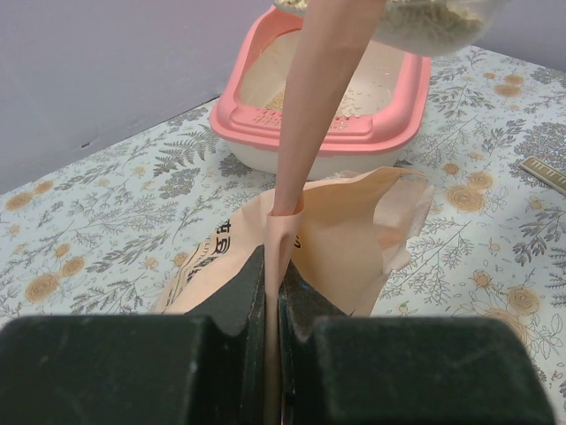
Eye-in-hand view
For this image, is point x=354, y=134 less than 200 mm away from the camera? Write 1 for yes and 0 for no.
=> 0
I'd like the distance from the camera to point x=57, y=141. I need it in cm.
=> about 59.4 cm
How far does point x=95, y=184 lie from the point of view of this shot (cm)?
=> about 54.4 cm
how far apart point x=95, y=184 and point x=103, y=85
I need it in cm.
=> about 17.9 cm
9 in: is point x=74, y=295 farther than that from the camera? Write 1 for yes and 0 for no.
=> 1
